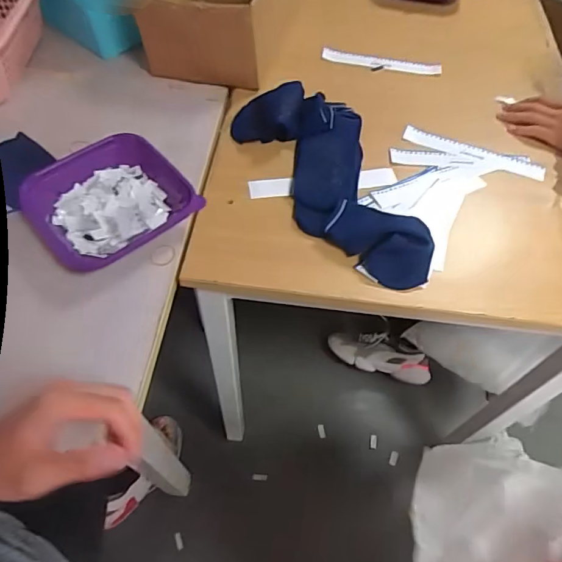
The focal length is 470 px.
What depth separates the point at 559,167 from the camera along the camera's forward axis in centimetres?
73.0

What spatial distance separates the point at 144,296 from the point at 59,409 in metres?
0.242

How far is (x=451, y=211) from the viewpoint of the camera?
0.667 meters

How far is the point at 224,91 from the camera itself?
79.4cm

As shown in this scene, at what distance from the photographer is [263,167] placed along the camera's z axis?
70.2 centimetres

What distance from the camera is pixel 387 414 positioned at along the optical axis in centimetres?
126.2

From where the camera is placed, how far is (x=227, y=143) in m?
0.719

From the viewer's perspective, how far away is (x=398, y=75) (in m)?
0.857

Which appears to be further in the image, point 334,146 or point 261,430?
point 261,430

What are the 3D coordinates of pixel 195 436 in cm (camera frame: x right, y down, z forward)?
(-23.0, 41.8, 125.1)

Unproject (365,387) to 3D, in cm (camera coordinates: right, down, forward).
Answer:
(23.6, 29.7, 130.0)

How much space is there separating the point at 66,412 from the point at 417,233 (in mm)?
431

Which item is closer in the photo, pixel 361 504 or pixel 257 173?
pixel 257 173

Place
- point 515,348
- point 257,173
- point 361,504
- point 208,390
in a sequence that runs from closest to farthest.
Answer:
1. point 257,173
2. point 515,348
3. point 361,504
4. point 208,390

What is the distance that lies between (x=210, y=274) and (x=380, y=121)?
439mm

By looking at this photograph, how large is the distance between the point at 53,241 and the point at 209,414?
2.645 ft

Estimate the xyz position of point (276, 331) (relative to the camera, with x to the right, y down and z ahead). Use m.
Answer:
(-0.013, 0.147, 1.363)

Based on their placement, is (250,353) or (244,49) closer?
(244,49)

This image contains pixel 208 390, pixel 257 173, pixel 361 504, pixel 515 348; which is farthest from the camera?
pixel 208 390

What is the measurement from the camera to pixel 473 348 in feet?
3.016

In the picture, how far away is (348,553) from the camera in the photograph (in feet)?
3.568

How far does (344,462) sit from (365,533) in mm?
171

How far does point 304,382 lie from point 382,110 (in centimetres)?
78.0
